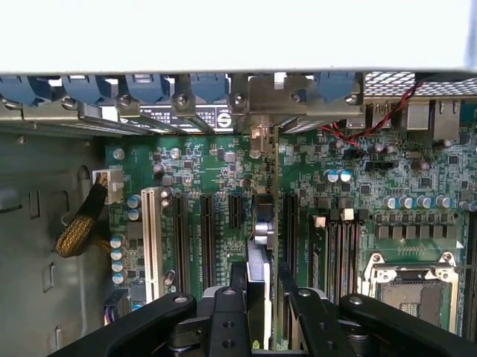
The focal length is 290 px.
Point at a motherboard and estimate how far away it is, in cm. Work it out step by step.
Location: (375, 212)
Edge pixels: (109, 220), (472, 220)
Size in pixels = 472 − 109 = 363 px
True size ≈ 27.6 cm
Depth = focal length × true size ÷ size in pixels = 290 × 27.6 ÷ 363 = 22.0 cm
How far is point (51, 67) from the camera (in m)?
0.06
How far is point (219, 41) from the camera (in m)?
0.06
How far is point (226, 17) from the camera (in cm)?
6.1
